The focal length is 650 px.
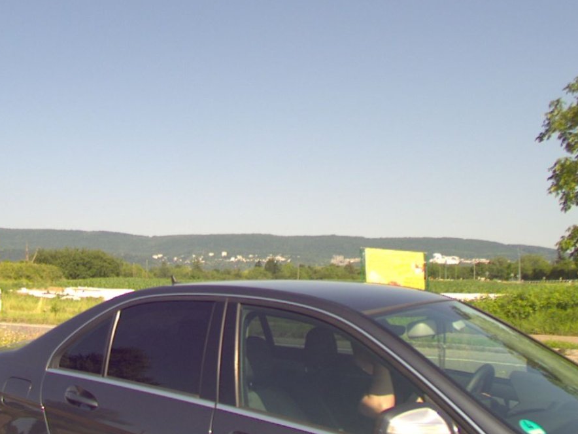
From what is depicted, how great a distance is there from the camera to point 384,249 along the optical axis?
26.4 meters

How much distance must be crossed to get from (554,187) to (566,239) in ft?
15.2

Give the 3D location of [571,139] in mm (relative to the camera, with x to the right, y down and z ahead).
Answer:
(9694, -2596, 26082)

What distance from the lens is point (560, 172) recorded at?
30.1 meters

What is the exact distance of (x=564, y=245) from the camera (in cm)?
2501

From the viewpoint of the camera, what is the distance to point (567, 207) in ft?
88.3

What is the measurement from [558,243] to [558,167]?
4.92 metres

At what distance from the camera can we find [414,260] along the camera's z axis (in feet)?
89.2

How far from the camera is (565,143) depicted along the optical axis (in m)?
29.4

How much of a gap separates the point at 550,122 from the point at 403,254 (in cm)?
735

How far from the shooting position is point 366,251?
25792 millimetres

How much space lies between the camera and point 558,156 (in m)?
25.7

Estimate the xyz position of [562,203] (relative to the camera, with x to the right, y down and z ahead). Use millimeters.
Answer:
(9814, -402, 27009)

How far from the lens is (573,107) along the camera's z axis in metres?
27.9

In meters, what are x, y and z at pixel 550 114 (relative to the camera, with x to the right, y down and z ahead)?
(9.46, -3.63, 27.40)
